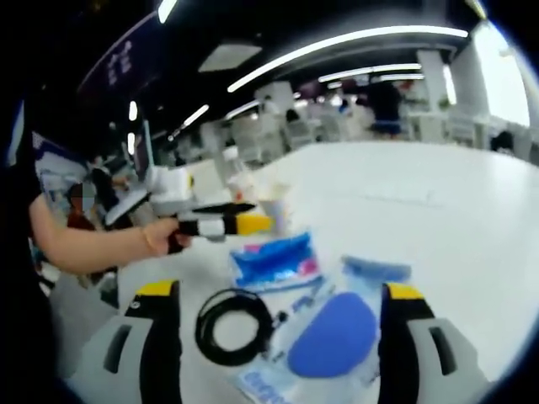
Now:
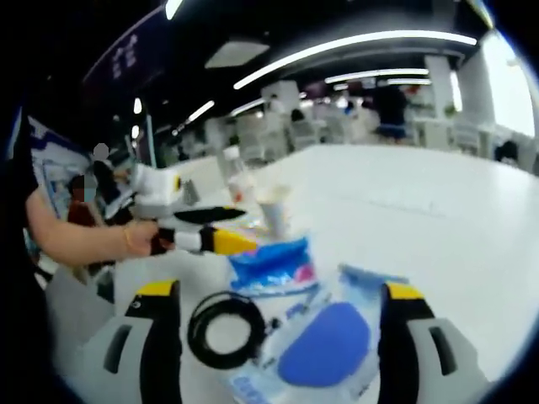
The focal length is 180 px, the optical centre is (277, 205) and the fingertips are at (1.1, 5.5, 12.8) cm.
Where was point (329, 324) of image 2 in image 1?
[335, 315]
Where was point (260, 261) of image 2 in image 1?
[264, 257]
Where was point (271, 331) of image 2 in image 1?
[279, 324]
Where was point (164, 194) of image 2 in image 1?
[180, 191]
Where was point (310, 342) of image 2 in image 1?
[318, 334]
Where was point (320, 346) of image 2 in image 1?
[328, 336]
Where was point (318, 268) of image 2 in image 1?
[321, 261]
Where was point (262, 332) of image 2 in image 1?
[269, 326]
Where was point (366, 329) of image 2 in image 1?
[373, 317]
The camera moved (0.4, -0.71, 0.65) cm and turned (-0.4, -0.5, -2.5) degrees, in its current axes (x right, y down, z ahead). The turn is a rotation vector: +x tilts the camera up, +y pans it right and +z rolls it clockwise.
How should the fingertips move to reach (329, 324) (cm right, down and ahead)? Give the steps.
In image 1: (335, 315)
Lens distortion: too large to triangulate
Depth by eye: about 15.5 cm
Right of the camera: about 5.6 cm
Down from the camera: about 12.8 cm
From the fingertips = (right, down, depth) - fingertips = (5.6, 12.8, 15.5) - (1.1, 5.5, 12.8) = (4.5, 7.3, 2.7) cm
Is that point where the fingertips would close? no
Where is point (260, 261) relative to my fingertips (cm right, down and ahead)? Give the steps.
In image 1: (264, 257)
Lens distortion: small
Without the rotation = (264, 257) rotated by (0.4, 0.5, 2.5) degrees = (263, 255)
Shift in y = 255 - 261 = -6 px, too small to triangulate
Depth by eye: about 25.1 cm
Right of the camera: about -2.4 cm
Down from the camera: about 8.1 cm
From the fingertips = (right, down, depth) - fingertips = (-2.4, 8.1, 25.1) - (1.1, 5.5, 12.8) = (-3.5, 2.6, 12.3) cm
Is that point where the fingertips would close? no
